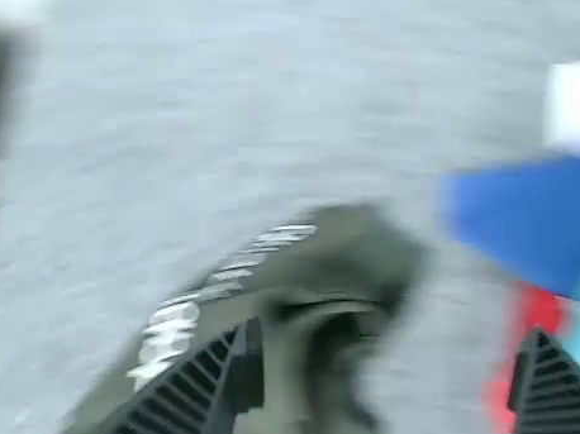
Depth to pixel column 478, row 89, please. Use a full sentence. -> The z-distance from the camera to pixel column 478, row 89 is 33.7 cm.
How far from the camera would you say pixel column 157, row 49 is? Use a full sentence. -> From where the picture was taken, pixel column 157, row 49 is about 43.9 cm away.
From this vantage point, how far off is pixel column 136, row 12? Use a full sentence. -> Pixel column 136, row 12 lies at roughly 45.9 cm from the camera.
